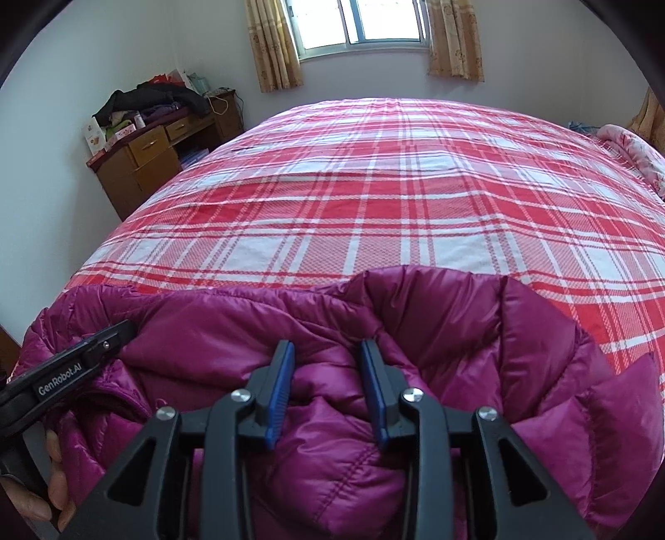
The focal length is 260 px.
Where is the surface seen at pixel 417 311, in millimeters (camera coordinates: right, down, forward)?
(44, 14, 117)

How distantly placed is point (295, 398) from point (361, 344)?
0.127 ft

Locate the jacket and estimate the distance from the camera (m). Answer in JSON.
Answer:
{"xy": [520, 344], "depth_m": 0.089}

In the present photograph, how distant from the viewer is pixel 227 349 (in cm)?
12.0

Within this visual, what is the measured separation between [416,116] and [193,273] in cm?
61.6

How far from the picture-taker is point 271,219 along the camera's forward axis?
0.24 meters

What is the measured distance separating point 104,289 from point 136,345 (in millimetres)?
101

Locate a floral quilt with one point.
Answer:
(635,154)

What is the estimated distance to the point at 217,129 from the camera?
1634mm

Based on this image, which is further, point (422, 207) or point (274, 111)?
point (274, 111)

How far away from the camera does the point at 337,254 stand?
19.0 cm

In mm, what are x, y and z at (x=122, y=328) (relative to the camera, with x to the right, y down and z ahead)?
(-144, 33, 140)

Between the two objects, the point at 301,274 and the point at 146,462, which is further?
the point at 301,274

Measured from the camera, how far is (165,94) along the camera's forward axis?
3.764 feet

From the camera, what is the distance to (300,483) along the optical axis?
6.7 centimetres

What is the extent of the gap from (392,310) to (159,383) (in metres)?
0.14

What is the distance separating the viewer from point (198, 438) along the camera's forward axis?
6.3 cm

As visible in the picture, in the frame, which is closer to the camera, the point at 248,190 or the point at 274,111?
the point at 248,190

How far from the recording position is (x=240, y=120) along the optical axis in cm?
185.7
